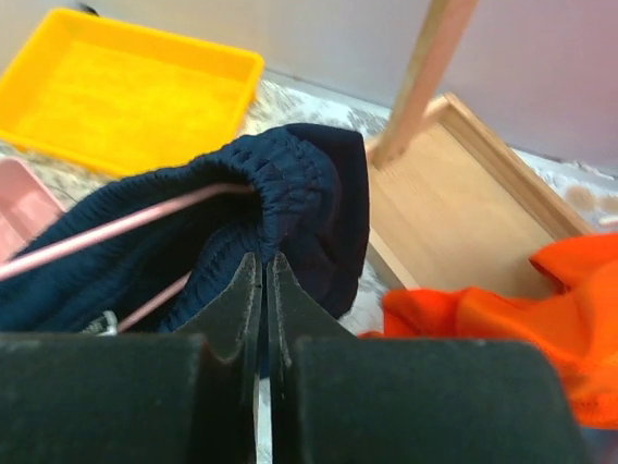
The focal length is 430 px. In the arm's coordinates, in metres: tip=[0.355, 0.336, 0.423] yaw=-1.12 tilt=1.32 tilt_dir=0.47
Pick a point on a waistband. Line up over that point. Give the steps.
Waistband: at (292, 197)
Where the gripper would land: (288, 367)
Gap right in the picture: about 0.009 m
Gap up in the picture: about 0.027 m
Picture right, in the arm's axes = (cos(yaw), sin(yaw)) = (cos(-1.12), sin(-1.12)) = (0.436, -0.900)
Picture up, in the arm's axes = (-sin(yaw), cos(yaw)) = (0.900, 0.436)
Move = gap right * picture right + gap up * picture up = 0.009 * (0.436, -0.900) + 0.027 * (0.900, 0.436) = (0.028, 0.004) m
Target = tip + move = (0.355, 0.336) + (0.028, 0.004) = (0.383, 0.340) m
Distance to move = sqrt(0.028^2 + 0.004^2) = 0.028 m
Already lined up (within 0.02 m)? 0.028 >= 0.02, so no
